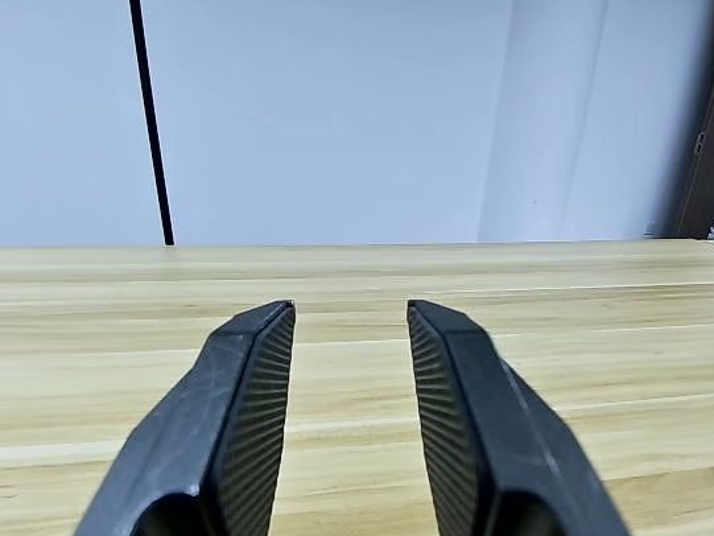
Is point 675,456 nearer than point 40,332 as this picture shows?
Yes

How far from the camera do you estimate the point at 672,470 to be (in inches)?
10.05

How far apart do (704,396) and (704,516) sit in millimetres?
148

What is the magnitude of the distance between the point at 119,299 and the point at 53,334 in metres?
0.099

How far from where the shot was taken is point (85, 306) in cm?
48.4

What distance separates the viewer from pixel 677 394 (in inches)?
13.19

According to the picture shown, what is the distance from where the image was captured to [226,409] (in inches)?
2.35

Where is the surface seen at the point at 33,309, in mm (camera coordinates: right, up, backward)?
(-381, -49, -471)

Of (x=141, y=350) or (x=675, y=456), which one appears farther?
(x=141, y=350)

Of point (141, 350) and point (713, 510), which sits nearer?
point (713, 510)

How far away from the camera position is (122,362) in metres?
0.369

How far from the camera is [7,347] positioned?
38.6 cm

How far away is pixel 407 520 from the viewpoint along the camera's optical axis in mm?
219

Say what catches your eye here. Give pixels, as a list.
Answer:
- pale wall (334, 78)
- thin black pole (149, 104)

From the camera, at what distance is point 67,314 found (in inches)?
18.19

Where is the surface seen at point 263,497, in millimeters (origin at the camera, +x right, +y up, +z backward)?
(-16, -39, -67)

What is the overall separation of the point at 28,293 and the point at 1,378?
0.744ft
